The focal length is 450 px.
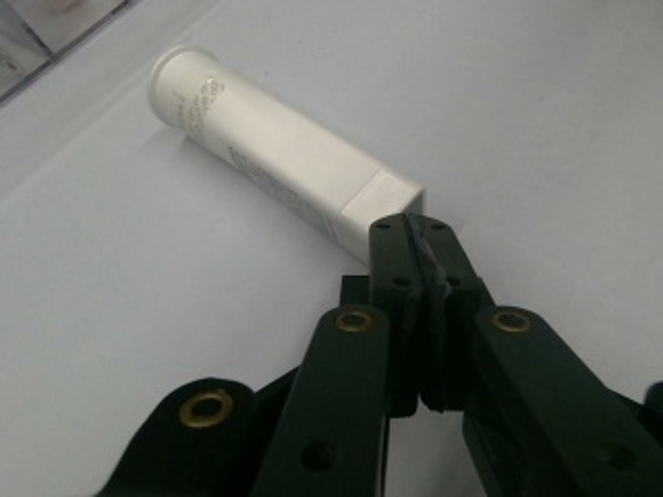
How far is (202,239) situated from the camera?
0.14 m

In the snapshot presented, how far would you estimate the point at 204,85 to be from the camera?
132 millimetres

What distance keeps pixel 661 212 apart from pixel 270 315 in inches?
4.33

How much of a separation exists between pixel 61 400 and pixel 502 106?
153mm

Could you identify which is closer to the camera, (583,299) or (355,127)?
(583,299)

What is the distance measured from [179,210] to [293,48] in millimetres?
76

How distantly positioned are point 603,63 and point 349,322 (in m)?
0.13

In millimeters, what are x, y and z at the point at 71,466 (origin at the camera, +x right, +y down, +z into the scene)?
(-63, 53, 115)

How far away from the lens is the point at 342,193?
0.367 ft

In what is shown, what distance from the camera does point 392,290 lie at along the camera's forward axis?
76 mm

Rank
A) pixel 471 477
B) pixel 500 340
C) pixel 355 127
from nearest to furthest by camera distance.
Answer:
pixel 500 340, pixel 471 477, pixel 355 127

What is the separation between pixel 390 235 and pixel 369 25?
115 millimetres

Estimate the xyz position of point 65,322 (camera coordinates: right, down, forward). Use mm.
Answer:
(-75, 21, 135)

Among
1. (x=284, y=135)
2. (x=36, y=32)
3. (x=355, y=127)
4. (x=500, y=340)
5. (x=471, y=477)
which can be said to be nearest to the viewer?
(x=500, y=340)

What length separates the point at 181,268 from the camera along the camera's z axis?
0.14 meters

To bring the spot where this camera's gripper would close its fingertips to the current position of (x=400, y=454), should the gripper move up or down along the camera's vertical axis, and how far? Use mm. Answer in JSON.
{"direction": "down", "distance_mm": 39}

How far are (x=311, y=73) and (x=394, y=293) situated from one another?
0.11 metres

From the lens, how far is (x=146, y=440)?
0.06m

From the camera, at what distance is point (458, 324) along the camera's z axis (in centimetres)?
7.6

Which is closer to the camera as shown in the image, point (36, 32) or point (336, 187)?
point (336, 187)

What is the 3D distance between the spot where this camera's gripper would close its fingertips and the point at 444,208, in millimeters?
27

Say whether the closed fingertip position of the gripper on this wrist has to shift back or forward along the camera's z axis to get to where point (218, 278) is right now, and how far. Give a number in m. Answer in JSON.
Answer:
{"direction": "forward", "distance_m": 0.019}

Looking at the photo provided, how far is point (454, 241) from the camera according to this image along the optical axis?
3.51 inches

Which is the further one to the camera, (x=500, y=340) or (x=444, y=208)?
(x=444, y=208)

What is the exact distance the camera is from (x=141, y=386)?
0.397 feet

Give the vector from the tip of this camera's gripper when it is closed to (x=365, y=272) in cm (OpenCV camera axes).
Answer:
(-1.1, -0.1, 1.1)

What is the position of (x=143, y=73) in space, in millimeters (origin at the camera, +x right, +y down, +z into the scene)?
(-72, -68, 181)
